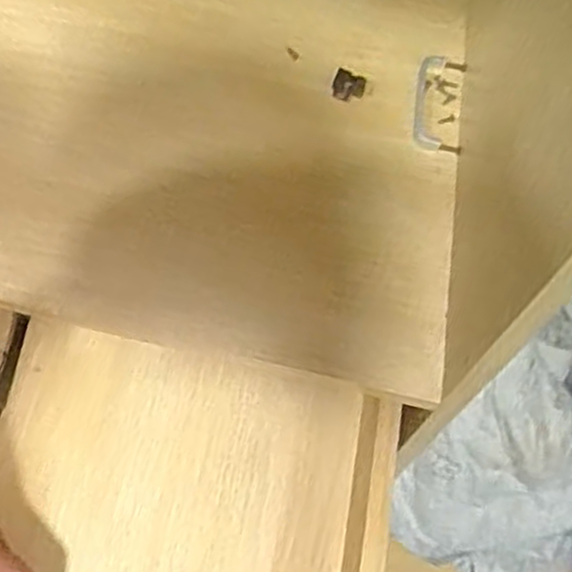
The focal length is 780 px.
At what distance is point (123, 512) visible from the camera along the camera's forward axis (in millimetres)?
619

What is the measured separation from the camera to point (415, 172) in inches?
25.19

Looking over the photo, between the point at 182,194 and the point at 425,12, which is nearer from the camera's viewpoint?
the point at 182,194

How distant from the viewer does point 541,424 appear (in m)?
0.876

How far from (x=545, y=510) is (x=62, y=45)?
73.8cm

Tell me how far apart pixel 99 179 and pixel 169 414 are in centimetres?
20.4

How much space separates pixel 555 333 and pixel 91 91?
0.618m

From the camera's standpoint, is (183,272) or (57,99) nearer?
(183,272)

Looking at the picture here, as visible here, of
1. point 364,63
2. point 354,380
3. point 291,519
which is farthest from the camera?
point 364,63

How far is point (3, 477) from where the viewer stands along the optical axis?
61.2cm

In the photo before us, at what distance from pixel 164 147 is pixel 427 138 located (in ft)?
0.719

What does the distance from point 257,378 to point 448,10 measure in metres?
0.387

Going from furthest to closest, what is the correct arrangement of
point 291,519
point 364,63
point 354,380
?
point 364,63 → point 291,519 → point 354,380

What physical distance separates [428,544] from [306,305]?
56.7 centimetres

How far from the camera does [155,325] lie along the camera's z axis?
1.808ft

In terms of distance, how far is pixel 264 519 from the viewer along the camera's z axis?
0.624m

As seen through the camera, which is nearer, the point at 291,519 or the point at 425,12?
the point at 291,519

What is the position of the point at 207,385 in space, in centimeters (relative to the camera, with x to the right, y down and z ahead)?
(-6.6, 8.2, 65.5)

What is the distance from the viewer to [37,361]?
0.649 meters

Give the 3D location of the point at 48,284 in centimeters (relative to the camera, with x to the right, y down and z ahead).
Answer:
(-17.0, -0.1, 54.4)

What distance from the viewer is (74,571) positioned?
1.942 feet

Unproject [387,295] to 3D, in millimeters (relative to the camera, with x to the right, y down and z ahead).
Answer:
(73, 6, 580)

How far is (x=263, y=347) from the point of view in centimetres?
55.5
